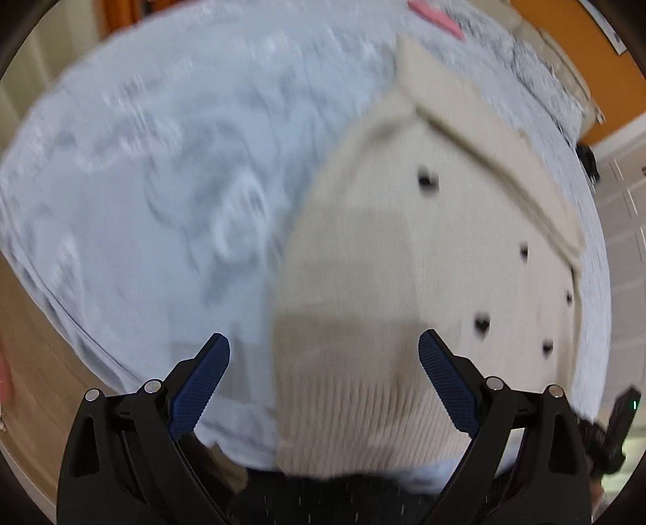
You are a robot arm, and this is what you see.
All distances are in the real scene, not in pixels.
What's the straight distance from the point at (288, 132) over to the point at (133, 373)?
Roughly 19.8cm in a straight line.
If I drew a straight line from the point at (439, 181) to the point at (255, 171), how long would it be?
They're about 15.3cm apart.
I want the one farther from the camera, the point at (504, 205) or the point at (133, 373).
The point at (504, 205) is the more distant one.
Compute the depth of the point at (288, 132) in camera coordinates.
The point at (288, 132) sits about 16.9cm away.
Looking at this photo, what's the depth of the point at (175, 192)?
Approximately 13.5cm.
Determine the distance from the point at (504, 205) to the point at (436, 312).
roughly 17.4cm
